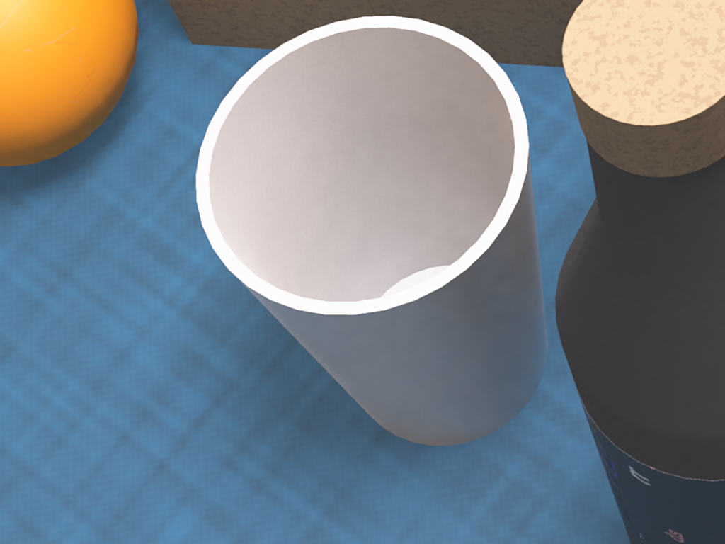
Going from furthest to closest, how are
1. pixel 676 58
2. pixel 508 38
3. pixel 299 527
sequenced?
1. pixel 508 38
2. pixel 299 527
3. pixel 676 58

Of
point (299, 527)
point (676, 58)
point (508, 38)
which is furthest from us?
point (508, 38)

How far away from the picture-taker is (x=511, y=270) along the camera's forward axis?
506 mm

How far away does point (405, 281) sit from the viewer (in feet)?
1.972

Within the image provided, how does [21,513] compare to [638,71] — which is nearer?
[638,71]

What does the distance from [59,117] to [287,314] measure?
14.2 centimetres

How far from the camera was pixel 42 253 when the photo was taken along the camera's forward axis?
0.637 m

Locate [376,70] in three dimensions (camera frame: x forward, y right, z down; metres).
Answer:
(0.530, 0.003, -0.049)

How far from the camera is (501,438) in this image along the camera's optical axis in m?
0.578

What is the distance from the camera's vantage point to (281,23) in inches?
25.03

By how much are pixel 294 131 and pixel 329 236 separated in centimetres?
4.1

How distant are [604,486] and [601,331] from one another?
0.523 ft

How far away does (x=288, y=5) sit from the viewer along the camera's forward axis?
626 millimetres

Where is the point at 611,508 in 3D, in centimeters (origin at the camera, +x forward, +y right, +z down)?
(56.3, 6.4, 6.1)

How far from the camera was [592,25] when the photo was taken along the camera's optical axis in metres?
0.355

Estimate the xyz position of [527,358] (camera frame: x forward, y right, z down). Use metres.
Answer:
(0.558, 0.042, 0.022)

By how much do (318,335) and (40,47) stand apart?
14.2 cm

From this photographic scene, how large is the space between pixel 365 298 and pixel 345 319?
108 millimetres

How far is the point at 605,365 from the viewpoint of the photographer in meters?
0.418

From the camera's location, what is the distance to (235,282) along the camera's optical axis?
2.027ft

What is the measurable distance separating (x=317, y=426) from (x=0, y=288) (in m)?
0.109

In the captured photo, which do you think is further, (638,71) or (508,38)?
(508,38)
